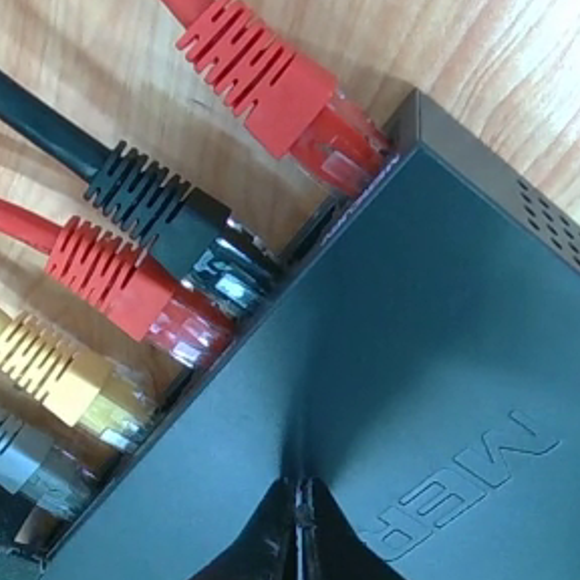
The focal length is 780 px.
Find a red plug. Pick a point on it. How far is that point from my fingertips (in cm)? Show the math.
Where the fingertips would meet: at (299, 500), depth ≈ 14.9 cm
Red plug: at (97, 264), depth ≈ 13.5 cm
Forward = object depth − fingertip depth = 13.5 − 14.9 = -1.4 cm
Right of the fingertips ≈ -3.5 cm
Down from the fingertips ≈ -4.3 cm
Total distance = √(forward² + right² + down²) = √((-1.4)² + (-3.5)² + (-4.3)²) = 5.7 cm
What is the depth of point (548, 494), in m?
0.143
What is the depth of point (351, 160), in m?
0.117
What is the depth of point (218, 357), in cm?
13.9
